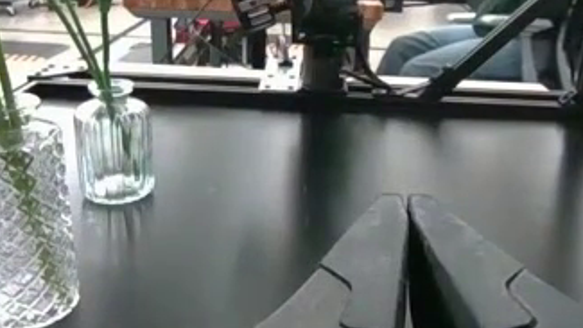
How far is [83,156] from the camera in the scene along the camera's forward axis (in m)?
0.50

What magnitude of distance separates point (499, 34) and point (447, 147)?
0.20m

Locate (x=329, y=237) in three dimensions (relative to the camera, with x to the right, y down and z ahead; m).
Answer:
(0.031, 0.058, 0.469)

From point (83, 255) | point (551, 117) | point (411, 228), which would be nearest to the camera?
point (411, 228)

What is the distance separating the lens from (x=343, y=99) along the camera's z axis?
29.58 inches

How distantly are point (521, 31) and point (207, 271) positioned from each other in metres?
0.53

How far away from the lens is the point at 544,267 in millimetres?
428

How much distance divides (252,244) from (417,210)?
370 mm

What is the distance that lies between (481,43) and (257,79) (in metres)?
0.31

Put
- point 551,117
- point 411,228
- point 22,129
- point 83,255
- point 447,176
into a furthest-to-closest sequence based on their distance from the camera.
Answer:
point 551,117, point 447,176, point 83,255, point 22,129, point 411,228

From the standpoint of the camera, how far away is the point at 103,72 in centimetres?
48.9

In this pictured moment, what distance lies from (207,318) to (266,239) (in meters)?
0.10

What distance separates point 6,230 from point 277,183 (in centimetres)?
26.0

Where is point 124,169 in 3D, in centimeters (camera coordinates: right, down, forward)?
(-13.7, 0.3, 50.3)

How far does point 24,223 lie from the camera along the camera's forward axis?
0.34m

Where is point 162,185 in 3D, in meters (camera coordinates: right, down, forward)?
(-0.116, 0.019, 0.550)

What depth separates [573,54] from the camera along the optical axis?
2.599 feet

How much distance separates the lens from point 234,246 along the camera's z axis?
0.46m

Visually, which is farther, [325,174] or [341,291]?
[325,174]

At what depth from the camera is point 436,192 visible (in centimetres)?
53.8

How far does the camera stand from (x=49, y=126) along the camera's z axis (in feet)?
1.15

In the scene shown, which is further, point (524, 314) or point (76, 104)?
point (76, 104)

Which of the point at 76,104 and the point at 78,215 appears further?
the point at 76,104
